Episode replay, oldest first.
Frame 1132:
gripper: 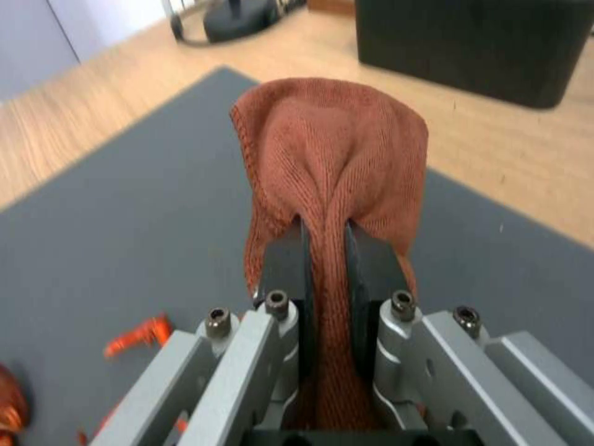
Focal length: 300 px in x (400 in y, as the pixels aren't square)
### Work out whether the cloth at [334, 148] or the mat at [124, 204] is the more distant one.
The mat.

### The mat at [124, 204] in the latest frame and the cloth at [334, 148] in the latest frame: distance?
28.2 centimetres.

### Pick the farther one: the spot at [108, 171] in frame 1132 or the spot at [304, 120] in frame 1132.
The spot at [108, 171] in frame 1132.

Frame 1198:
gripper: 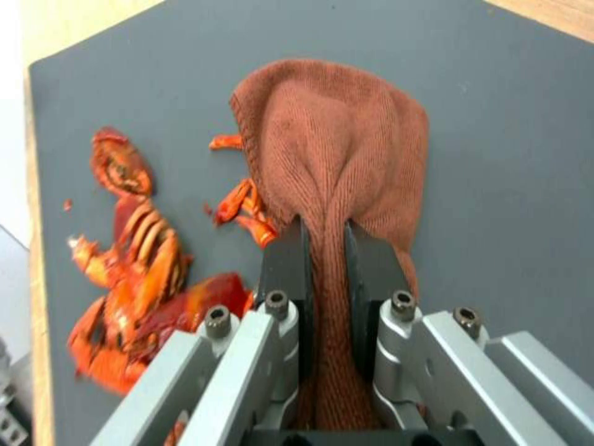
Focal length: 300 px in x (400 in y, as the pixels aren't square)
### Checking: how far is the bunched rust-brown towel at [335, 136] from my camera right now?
14.1 centimetres.

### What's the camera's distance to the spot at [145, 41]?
33.6 centimetres.

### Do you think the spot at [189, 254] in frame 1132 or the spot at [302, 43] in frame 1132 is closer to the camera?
The spot at [189, 254] in frame 1132.

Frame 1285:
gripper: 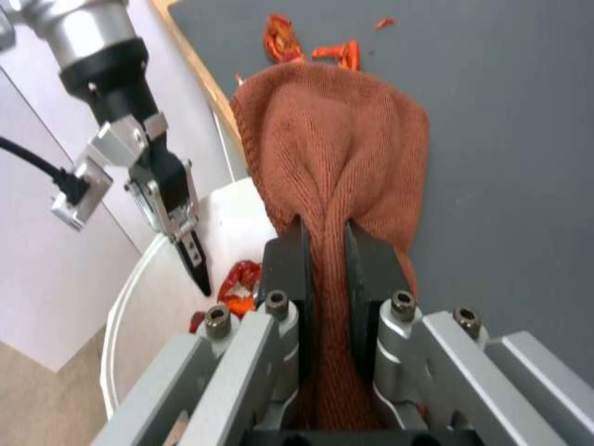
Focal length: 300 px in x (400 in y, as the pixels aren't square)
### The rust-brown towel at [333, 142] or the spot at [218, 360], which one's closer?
The spot at [218, 360].

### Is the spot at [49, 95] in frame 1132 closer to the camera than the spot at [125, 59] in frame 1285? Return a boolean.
False

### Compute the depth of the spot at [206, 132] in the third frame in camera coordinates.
100.7 centimetres.

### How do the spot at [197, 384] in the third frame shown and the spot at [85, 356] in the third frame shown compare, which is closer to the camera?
The spot at [197, 384] in the third frame shown.

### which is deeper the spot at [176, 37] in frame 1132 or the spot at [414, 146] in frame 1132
The spot at [176, 37] in frame 1132.

